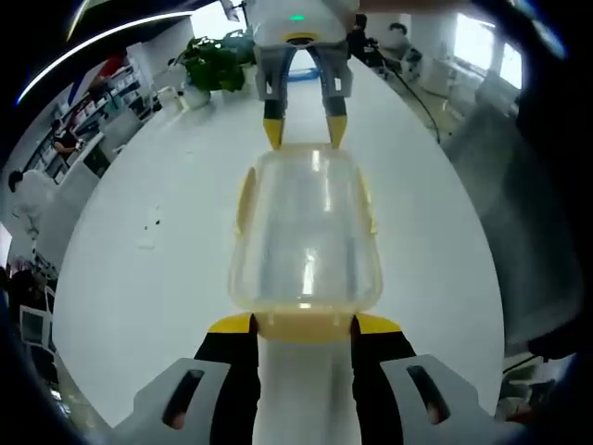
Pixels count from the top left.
Measured point to point, the potted plant located at (216,63) and the end latch located at (304,326) are 70 centimeters apart.
In this image, pixel (296,62) is behind the end latch located at (304,326) by roughly 77 centimeters.
Between pixel (291,125) and the white table located at (149,277), the distance is 43 centimeters.
From the viewpoint of this photo, the white table located at (149,277) is 24 centimeters away.
